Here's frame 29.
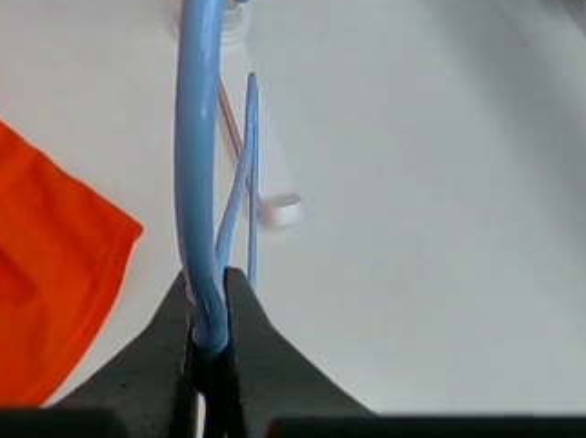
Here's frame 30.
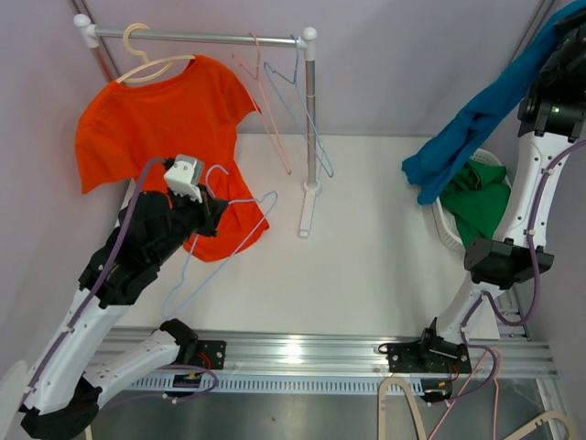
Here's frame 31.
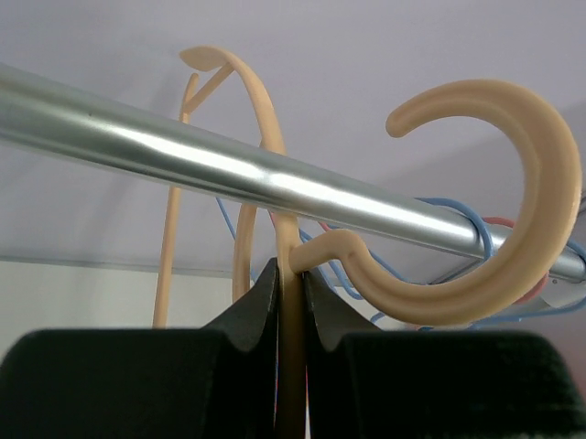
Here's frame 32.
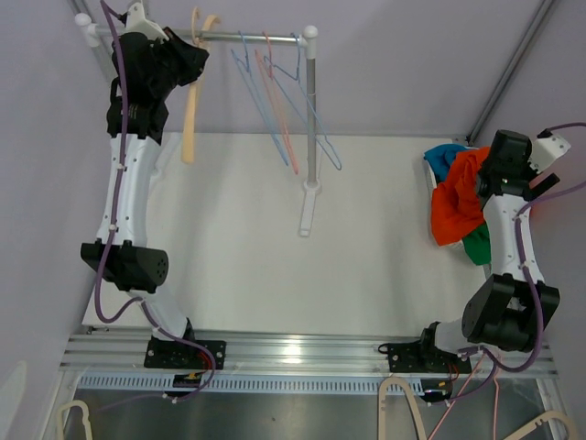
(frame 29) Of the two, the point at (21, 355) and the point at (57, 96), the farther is the point at (57, 96).
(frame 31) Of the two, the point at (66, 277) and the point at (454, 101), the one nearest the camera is the point at (454, 101).
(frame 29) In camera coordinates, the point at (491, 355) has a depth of 0.540 m.
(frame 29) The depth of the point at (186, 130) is 0.088 m.
